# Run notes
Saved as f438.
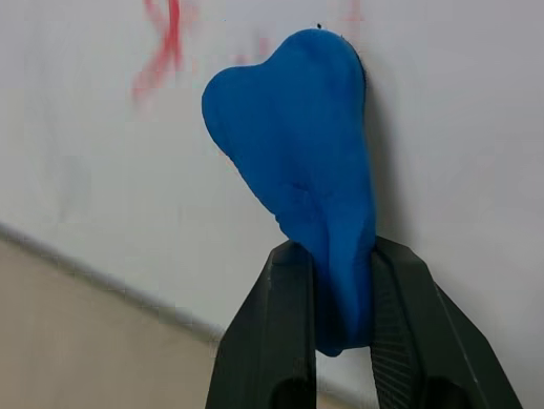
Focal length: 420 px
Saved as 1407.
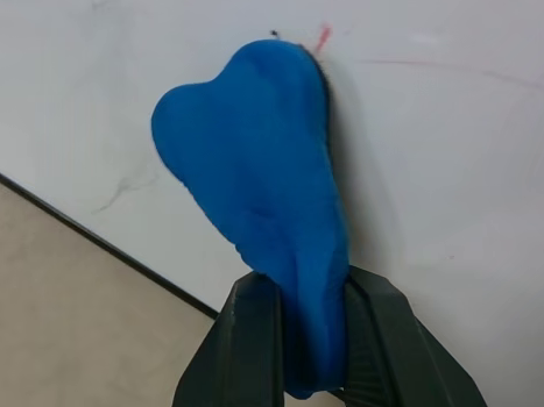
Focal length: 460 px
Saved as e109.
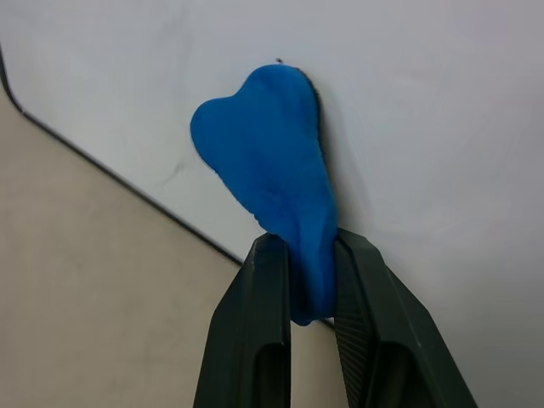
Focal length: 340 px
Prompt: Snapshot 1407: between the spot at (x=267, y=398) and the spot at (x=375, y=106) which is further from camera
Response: the spot at (x=375, y=106)

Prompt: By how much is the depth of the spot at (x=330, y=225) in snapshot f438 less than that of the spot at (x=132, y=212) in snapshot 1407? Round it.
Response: 0.05 meters

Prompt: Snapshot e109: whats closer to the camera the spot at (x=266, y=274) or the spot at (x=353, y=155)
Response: the spot at (x=266, y=274)

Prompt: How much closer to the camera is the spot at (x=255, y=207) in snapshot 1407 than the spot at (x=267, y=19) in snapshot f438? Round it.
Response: 0.02 meters

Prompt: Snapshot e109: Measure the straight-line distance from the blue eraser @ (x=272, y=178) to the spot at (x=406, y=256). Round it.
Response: approx. 0.05 meters

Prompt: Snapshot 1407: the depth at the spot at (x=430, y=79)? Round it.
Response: approx. 0.09 meters

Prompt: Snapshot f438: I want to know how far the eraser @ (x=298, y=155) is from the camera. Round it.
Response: approx. 0.09 meters

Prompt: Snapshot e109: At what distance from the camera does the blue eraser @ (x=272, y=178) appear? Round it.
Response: approx. 0.09 meters

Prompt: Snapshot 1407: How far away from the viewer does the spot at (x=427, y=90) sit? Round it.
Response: approx. 0.09 meters

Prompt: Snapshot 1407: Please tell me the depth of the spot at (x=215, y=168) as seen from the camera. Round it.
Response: approx. 0.09 meters

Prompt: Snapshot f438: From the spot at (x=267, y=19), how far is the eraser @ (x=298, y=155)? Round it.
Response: approx. 0.05 meters

